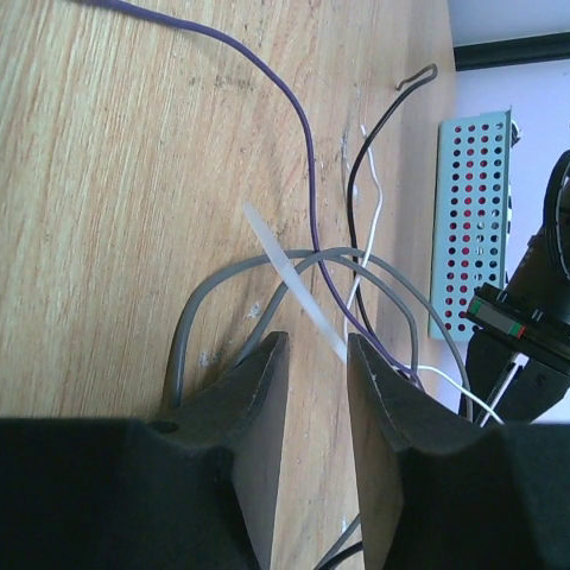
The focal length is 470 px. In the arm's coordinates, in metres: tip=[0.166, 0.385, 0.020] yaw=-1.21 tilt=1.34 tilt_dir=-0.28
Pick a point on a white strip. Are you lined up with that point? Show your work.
White strip: at (273, 249)
Where the gripper would land if it went straight down: (264, 342)
Offset right in the image ≈ 0.002 m
Offset up in the image ≈ 0.031 m
Image right, in the arm's axes = (cos(yaw), sin(yaw)) = (cos(-1.21), sin(-1.21)) = (0.353, -0.936)
Image up, in the arm's axes = (-sin(yaw), cos(yaw)) = (0.936, 0.353)
Move = offset right * image right + offset up * image up = 0.002 * (0.353, -0.936) + 0.031 * (0.936, 0.353) = (0.030, 0.009) m
Goal = tip + move = (0.166, 0.385) + (0.030, 0.009) = (0.196, 0.394) m
Length of the move = sqrt(0.030^2 + 0.009^2) = 0.031 m
Lined up (within 0.02 m)? 0.031 >= 0.02, so no
